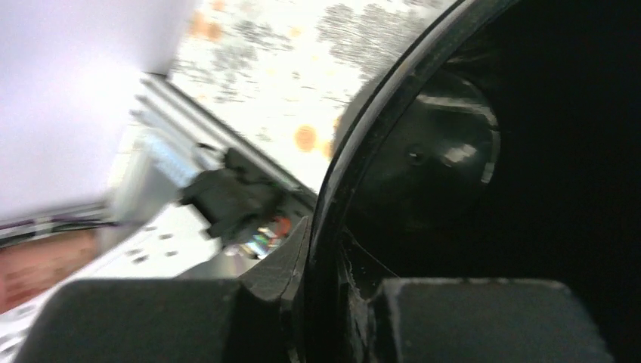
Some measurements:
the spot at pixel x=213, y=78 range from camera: 500 mm.
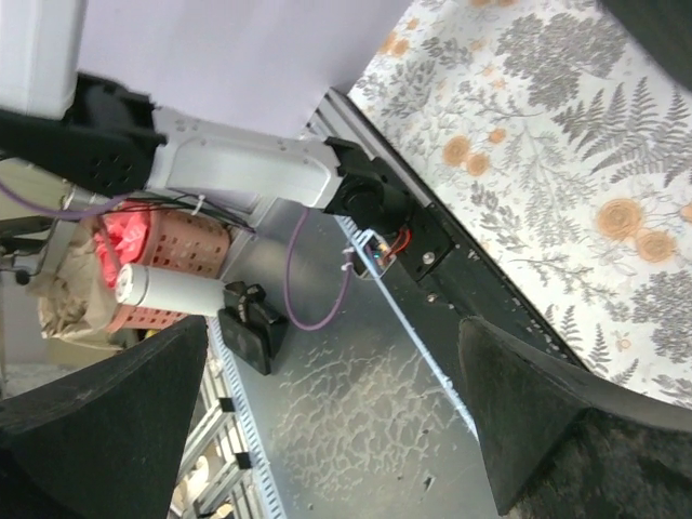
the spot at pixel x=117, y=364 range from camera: 97 mm.
